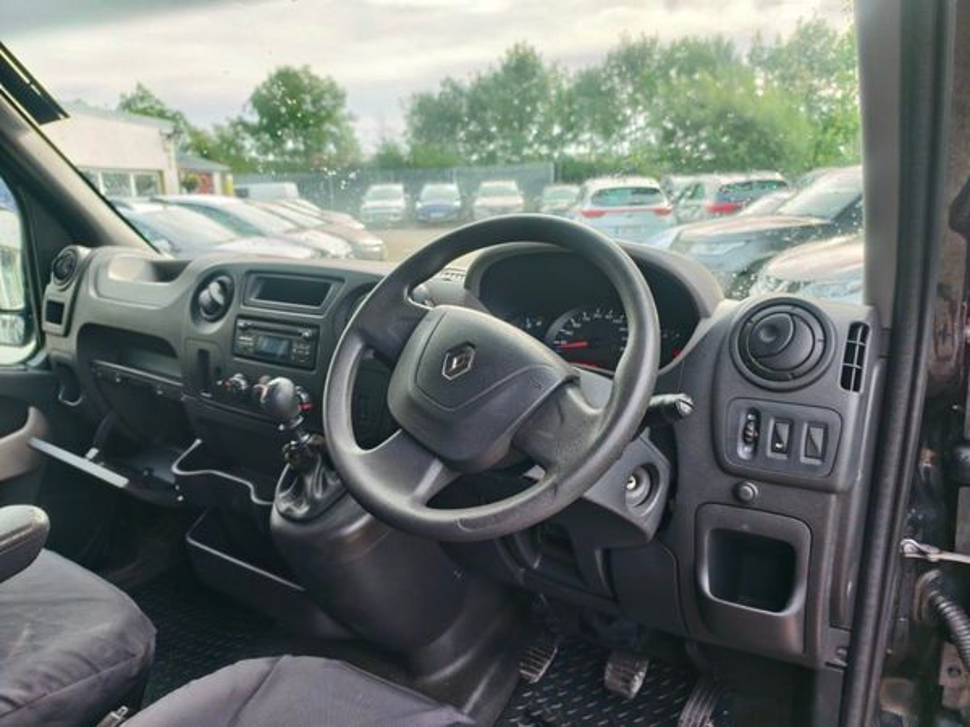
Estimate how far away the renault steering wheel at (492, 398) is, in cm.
71.8
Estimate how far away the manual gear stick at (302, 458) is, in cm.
100.0
